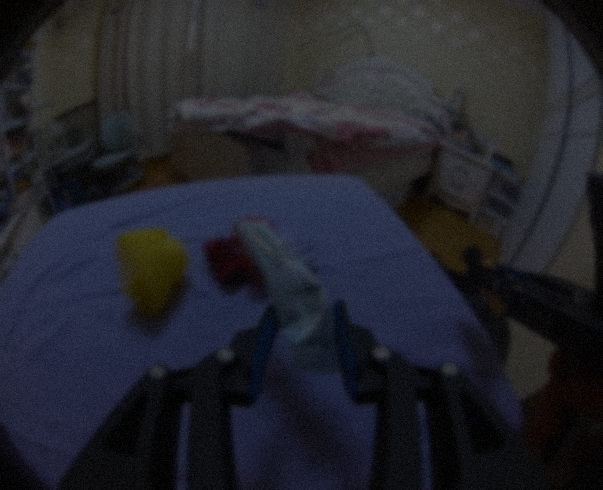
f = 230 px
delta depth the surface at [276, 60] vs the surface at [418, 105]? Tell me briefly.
62.7 cm, approximately.
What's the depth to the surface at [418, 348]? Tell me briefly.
Estimated at 17.2 cm.
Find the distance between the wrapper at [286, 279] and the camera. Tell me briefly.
About 11.0 cm from the camera.
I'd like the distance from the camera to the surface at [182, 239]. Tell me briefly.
About 26.8 cm from the camera.
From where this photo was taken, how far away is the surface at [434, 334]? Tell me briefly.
Roughly 18.1 cm from the viewpoint.
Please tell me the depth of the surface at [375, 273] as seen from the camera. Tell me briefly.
Somewhere near 24.1 cm.
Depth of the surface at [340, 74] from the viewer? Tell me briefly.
Estimated at 222.2 cm.
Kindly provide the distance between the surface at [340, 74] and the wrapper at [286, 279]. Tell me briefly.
Approximately 312.5 cm.
